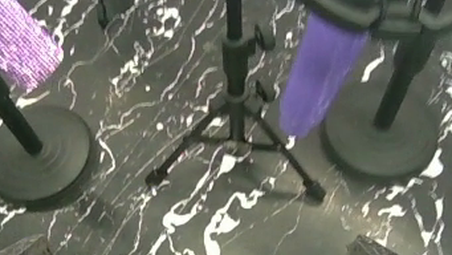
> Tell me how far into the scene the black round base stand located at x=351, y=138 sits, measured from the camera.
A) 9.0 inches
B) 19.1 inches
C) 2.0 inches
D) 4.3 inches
B
